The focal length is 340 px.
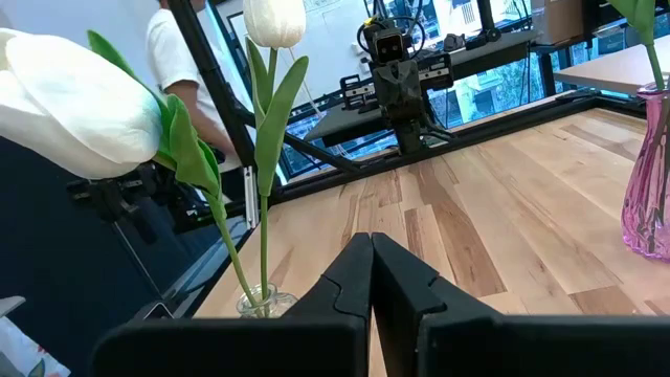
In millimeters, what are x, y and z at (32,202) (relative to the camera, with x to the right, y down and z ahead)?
(-1739, 73, 1901)

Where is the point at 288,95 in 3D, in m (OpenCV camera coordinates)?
(-0.033, -0.059, 0.213)

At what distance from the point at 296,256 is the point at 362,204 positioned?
0.17m

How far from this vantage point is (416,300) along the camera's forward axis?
0.06 meters

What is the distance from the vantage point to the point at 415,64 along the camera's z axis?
21.24 inches

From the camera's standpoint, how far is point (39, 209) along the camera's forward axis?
75.87 inches

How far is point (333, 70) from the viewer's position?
3.17 m

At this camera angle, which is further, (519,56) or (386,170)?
(519,56)

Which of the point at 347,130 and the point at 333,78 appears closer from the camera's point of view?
the point at 347,130

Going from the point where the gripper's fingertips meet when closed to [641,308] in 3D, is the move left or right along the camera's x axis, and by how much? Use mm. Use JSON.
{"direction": "right", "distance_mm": 221}

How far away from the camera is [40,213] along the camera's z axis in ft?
6.30

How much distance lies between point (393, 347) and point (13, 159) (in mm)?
2565

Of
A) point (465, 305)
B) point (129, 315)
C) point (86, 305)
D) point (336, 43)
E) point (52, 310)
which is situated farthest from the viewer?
point (336, 43)

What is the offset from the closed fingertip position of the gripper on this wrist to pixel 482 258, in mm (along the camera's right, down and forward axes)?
(148, 58, 271)

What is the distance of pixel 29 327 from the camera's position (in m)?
1.72

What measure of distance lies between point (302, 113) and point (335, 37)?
75.6 cm

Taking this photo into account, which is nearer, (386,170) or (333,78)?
(386,170)

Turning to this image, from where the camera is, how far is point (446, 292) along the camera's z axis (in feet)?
0.22

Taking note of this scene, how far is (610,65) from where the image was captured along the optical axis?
36.60 inches

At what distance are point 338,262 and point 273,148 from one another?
0.503ft

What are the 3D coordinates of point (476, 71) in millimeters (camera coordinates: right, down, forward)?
(418, -362, 1039)

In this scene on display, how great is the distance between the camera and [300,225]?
2.138 ft

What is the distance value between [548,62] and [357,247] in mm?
2892

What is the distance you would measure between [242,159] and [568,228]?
0.65 meters

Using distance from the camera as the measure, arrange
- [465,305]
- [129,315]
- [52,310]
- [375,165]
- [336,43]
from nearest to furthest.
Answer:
[465,305], [375,165], [52,310], [129,315], [336,43]

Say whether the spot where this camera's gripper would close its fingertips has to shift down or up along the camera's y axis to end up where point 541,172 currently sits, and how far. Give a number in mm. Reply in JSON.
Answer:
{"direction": "up", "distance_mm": 45}

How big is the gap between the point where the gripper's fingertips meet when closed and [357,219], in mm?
482
